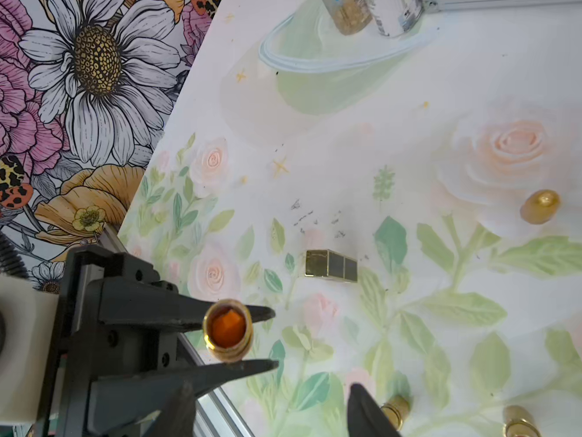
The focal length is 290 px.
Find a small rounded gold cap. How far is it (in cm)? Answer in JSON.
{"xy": [540, 207], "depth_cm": 21.4}
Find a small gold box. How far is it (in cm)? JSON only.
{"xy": [327, 265], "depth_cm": 25.5}
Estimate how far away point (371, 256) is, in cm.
30.9
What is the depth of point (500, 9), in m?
0.28
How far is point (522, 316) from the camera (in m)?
0.23
